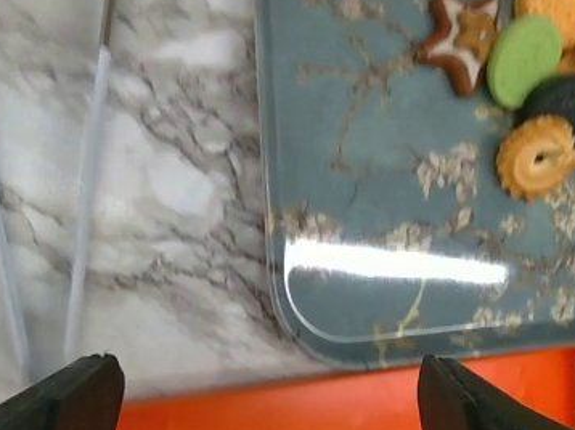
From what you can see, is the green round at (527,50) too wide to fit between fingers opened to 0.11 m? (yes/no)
No.
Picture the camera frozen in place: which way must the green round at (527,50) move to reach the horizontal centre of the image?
Left.
